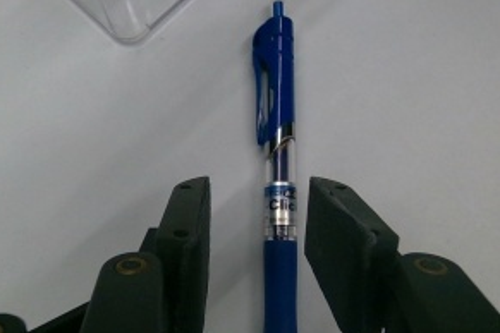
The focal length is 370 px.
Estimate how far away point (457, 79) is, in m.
0.151
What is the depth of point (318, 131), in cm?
14.5
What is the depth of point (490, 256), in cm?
14.0
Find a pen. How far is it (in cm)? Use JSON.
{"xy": [272, 36], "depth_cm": 13.9}
